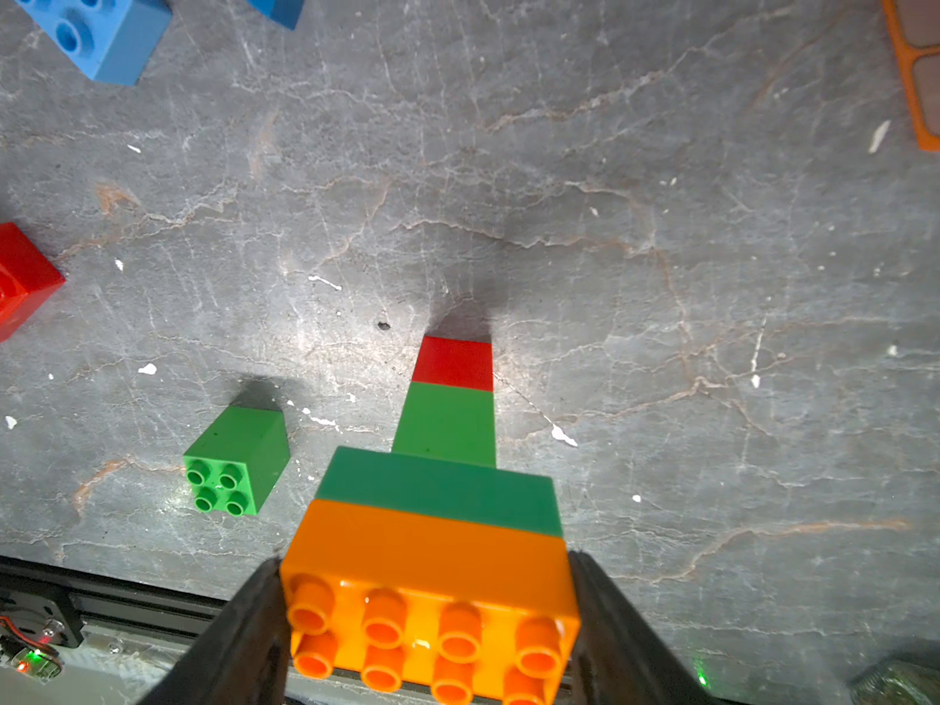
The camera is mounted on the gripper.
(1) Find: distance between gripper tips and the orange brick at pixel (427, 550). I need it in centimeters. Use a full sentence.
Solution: The straight-line distance between the gripper tips and the orange brick at pixel (427, 550) is 1.1 cm.
